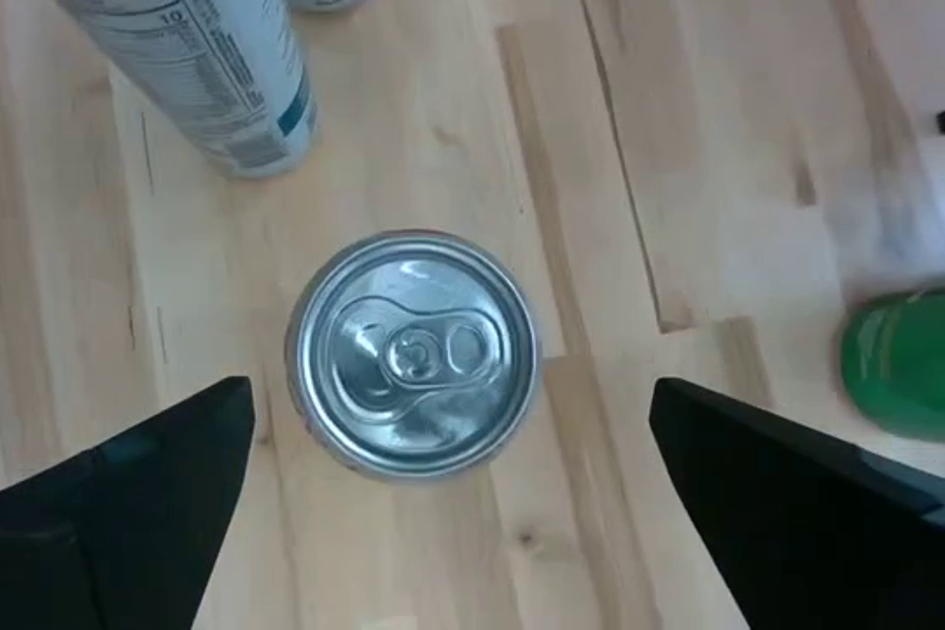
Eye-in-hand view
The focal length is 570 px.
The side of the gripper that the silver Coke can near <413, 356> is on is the left.
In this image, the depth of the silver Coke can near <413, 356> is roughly 127 mm.
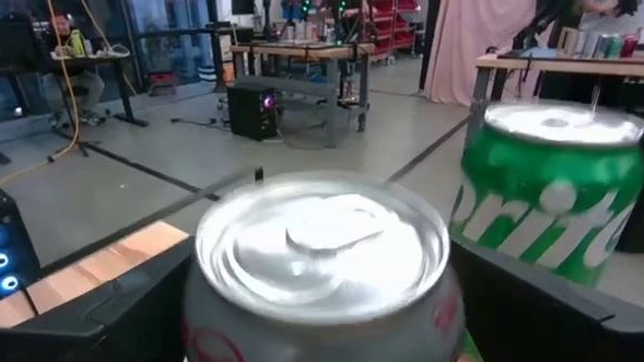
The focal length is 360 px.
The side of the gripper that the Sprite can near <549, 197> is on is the right.
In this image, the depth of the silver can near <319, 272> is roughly 74 mm.
